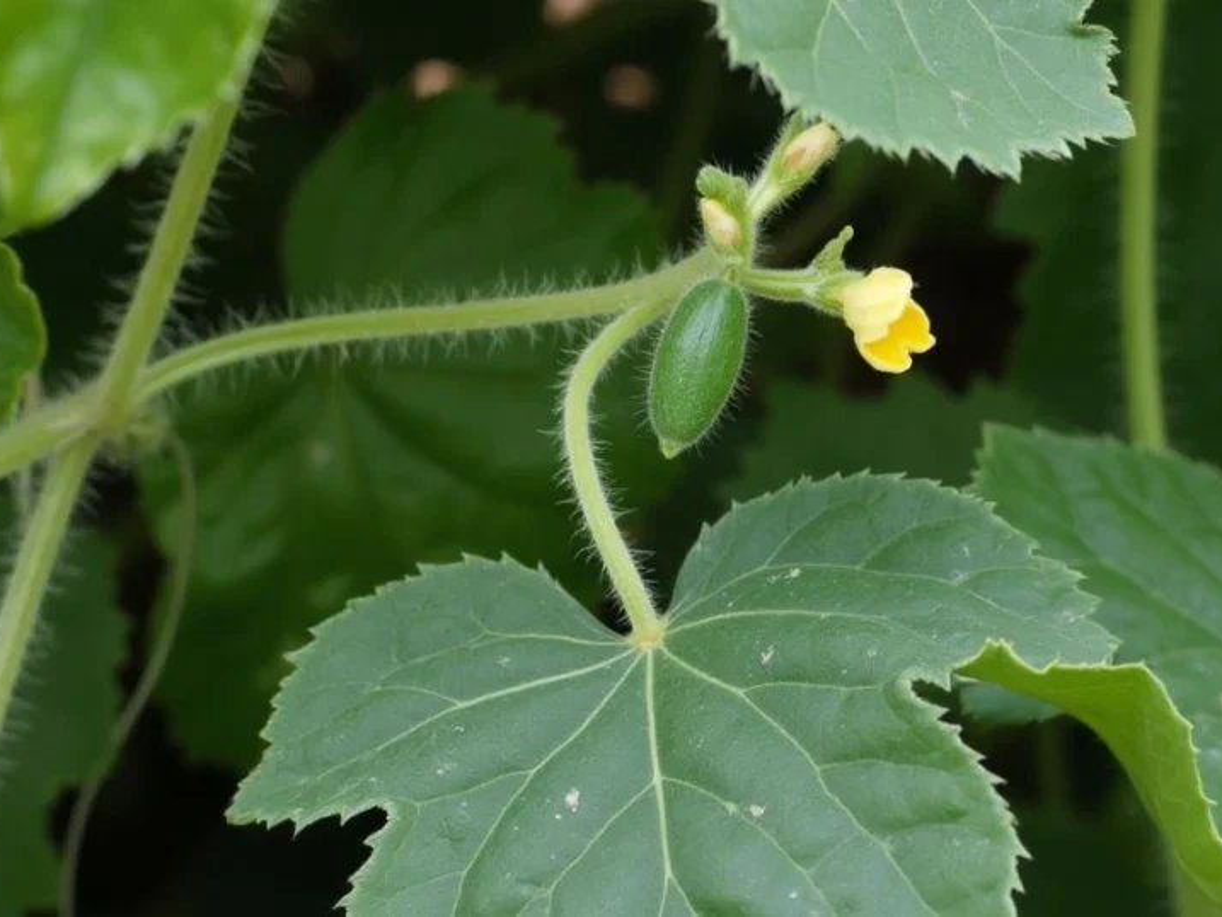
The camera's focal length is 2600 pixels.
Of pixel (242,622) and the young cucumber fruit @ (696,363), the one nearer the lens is the young cucumber fruit @ (696,363).
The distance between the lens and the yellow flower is thirty-seven centimetres.
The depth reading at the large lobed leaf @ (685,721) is thirty-eight centimetres.
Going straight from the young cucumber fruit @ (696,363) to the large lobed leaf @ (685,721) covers five centimetres.
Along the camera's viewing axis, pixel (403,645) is forty centimetres out.
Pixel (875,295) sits thirty-seven centimetres from the camera.
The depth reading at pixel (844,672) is thirty-eight centimetres.
